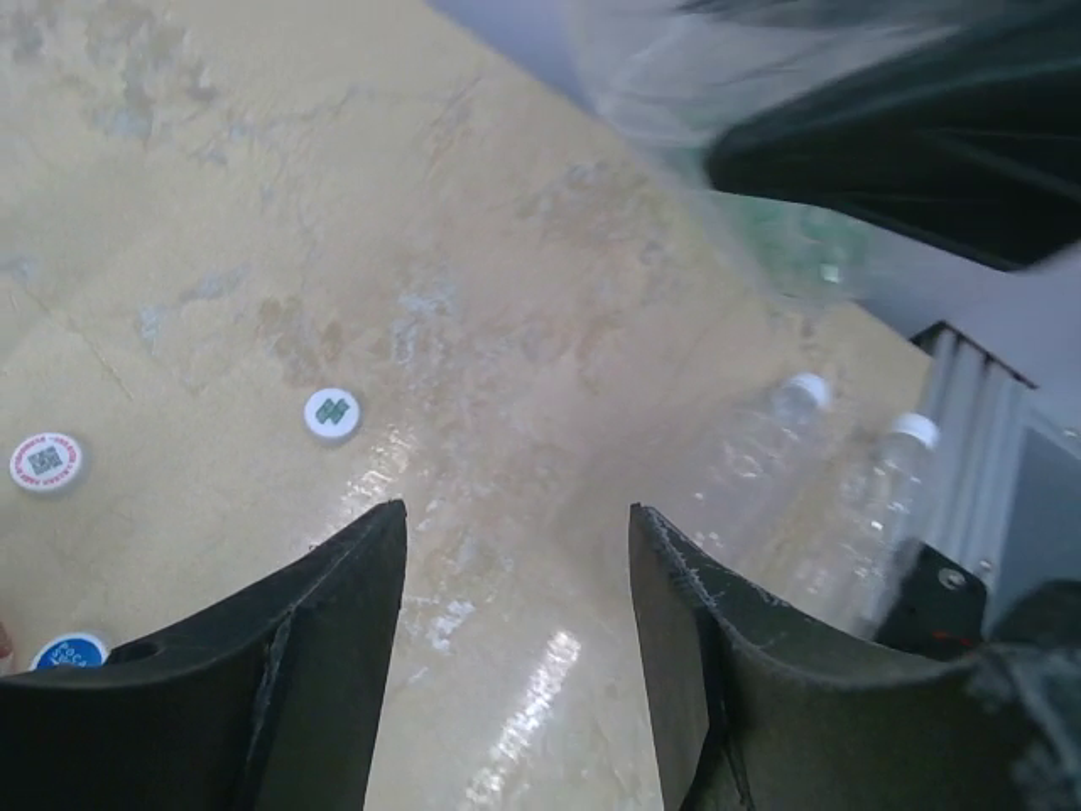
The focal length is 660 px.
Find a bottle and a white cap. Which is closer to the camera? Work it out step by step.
Bottle: at (727, 494), depth ≈ 42.7 cm
White cap: at (46, 463), depth ≈ 30.8 cm
Compare the depths: 30.8 < 42.7
Answer: white cap
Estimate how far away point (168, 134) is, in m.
0.399
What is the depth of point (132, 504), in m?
0.323
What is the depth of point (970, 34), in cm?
10.9
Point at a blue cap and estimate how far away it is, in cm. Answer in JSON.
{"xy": [73, 649], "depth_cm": 28.3}
